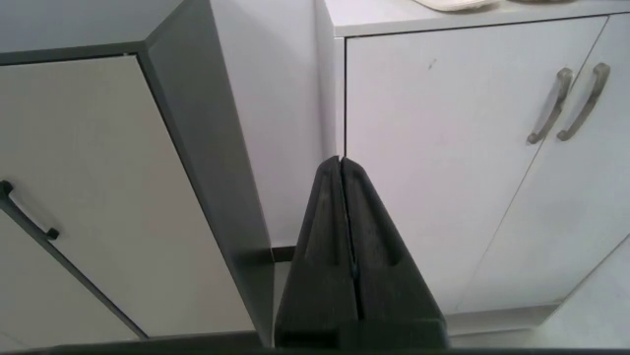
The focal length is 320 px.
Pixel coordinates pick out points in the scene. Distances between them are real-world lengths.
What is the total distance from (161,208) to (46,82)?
0.142 m

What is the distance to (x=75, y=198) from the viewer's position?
0.310 m

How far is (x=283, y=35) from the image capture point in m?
0.413

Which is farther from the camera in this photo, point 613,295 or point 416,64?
point 613,295

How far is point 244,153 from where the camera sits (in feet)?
1.703

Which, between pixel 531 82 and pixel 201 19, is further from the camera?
pixel 201 19

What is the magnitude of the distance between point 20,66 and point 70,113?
0.134 ft

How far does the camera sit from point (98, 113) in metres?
0.251

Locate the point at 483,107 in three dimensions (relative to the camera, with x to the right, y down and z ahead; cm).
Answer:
(13.9, -6.0, 26.1)

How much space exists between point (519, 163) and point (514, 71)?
102mm

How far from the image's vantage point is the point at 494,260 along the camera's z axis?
1.393ft

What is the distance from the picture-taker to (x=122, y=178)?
296mm

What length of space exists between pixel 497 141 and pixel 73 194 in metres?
0.398

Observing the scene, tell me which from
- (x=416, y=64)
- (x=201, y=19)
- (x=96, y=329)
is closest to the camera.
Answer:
(x=416, y=64)

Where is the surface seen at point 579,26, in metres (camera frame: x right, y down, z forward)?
(0.184, -0.107, 0.221)

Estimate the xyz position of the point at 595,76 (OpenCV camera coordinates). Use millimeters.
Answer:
(217, -81, 246)

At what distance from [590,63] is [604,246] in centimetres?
30.0

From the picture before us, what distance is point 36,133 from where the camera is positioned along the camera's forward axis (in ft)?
0.851

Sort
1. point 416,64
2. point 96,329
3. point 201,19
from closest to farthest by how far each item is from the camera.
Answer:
point 416,64 → point 201,19 → point 96,329

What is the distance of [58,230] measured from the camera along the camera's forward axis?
340 millimetres

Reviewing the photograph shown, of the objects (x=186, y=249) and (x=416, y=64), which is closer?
(x=416, y=64)

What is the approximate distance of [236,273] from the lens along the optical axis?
0.419 metres

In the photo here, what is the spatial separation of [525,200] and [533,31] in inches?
7.50
